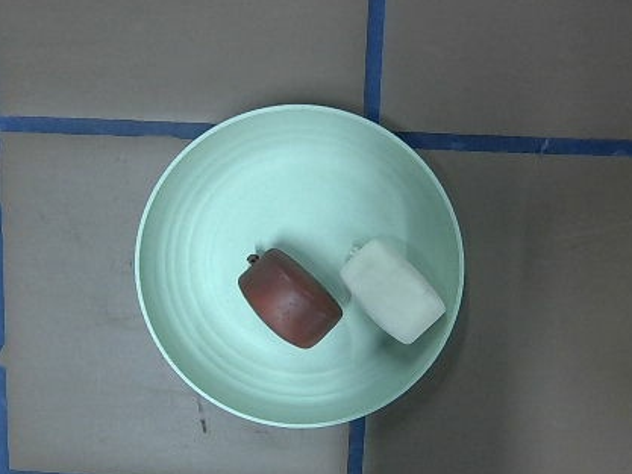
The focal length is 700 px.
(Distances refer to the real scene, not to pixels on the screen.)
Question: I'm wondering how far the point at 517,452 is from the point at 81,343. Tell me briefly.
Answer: approx 0.299 m

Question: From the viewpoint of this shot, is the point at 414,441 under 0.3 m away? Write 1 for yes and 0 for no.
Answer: 0

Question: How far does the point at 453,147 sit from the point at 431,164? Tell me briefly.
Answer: Just about 0.017 m.

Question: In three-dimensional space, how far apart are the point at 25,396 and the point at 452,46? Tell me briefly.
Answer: Approximately 0.360 m.

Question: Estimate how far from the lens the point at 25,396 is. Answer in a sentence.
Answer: The depth is 0.472 m.

